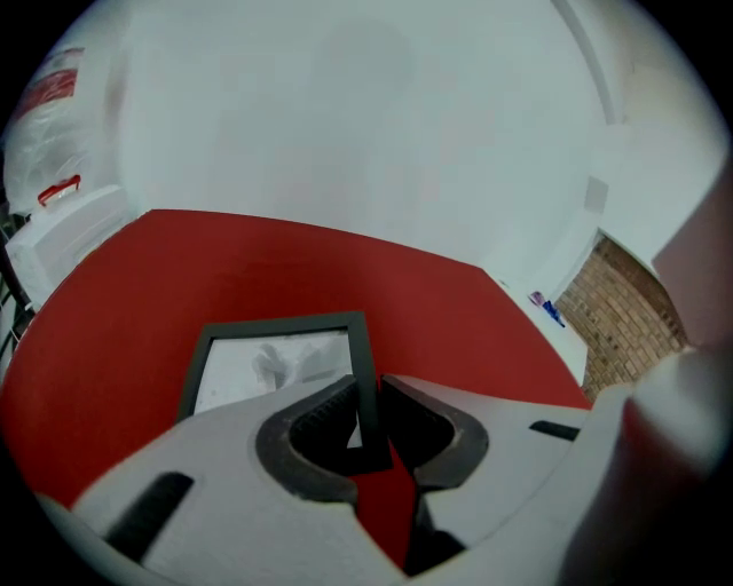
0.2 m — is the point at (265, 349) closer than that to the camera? yes
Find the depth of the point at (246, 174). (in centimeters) 29.9 cm
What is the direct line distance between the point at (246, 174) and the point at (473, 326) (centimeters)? 59.0 cm
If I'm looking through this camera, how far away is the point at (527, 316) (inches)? 19.2 in
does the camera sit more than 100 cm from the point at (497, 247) no
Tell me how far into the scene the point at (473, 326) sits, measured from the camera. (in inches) 12.3 in
